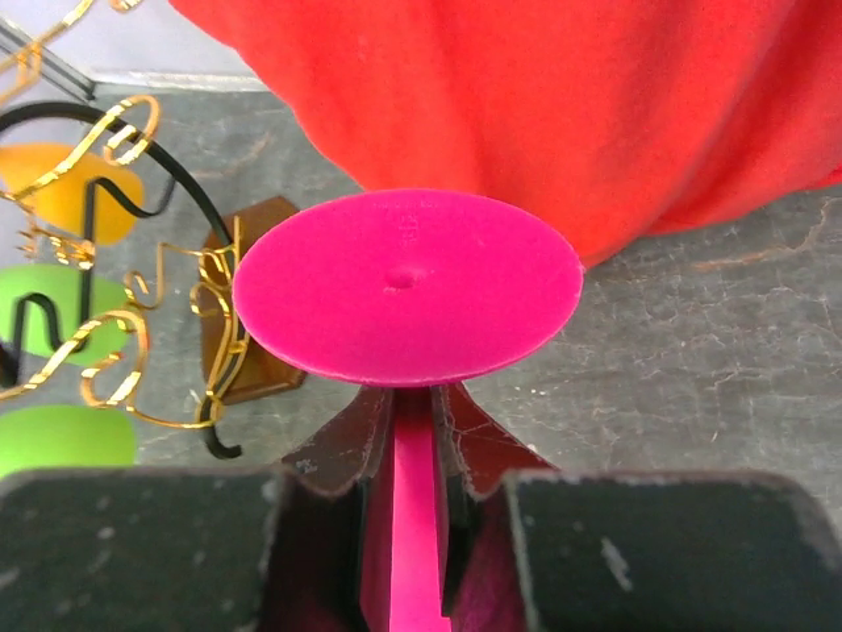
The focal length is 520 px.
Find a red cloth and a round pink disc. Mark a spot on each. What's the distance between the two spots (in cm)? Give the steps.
Red cloth: pixel (624, 119), depth ≈ 25.0 cm
Round pink disc: pixel (387, 289), depth ≈ 11.0 cm
Gap across the image ≈ 14.0 cm
Depth gap = 25.0 - 11.0 = 14.0 cm
Total distance = √(gap across the image² + depth gap²) = √(14.0² + 14.0²) = 19.8 cm
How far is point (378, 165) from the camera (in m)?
0.260
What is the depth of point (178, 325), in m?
0.586
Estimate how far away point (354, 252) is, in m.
0.120
